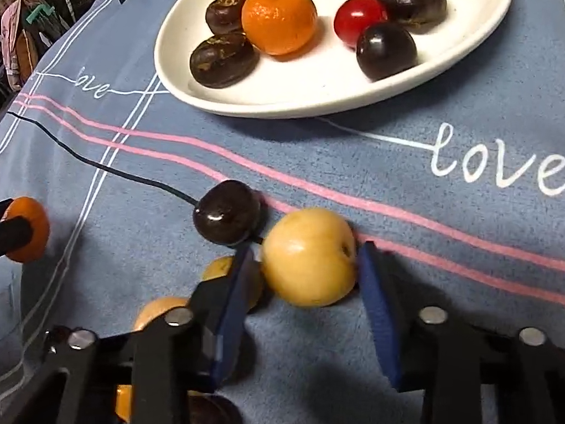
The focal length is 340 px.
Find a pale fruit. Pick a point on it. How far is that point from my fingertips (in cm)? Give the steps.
Where the fingertips would meet: pixel (310, 259), depth ≈ 12.9 cm
Pale fruit: pixel (310, 257), depth ≈ 11.5 cm
Forward = object depth − fingertip depth = 11.5 − 12.9 = -1.4 cm
Right of the fingertips ≈ 0.0 cm
Down from the fingertips ≈ -0.5 cm
Distance = √(forward² + right² + down²) = √((-1.4)² + 0.0² + (-0.5)²) = 1.5 cm
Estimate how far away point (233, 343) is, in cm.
7.9
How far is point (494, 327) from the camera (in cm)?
10.2
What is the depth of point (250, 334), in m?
0.13
